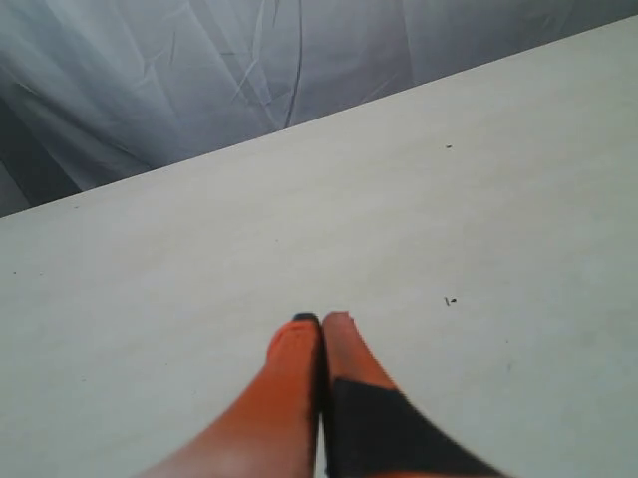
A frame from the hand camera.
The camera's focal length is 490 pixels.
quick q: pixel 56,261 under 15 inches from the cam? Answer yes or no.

No.

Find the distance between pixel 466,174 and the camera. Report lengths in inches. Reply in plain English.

Pixel 466,174 lies at roughly 19.3 inches from the camera.

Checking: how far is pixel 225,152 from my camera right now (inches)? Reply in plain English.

Pixel 225,152 appears at a camera distance of 26.2 inches.

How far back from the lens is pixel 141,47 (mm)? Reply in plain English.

Pixel 141,47 lies at roughly 731 millimeters from the camera.

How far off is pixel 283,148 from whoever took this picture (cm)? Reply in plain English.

Pixel 283,148 lies at roughly 63.6 centimeters from the camera.

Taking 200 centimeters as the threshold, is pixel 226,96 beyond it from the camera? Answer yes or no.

No.

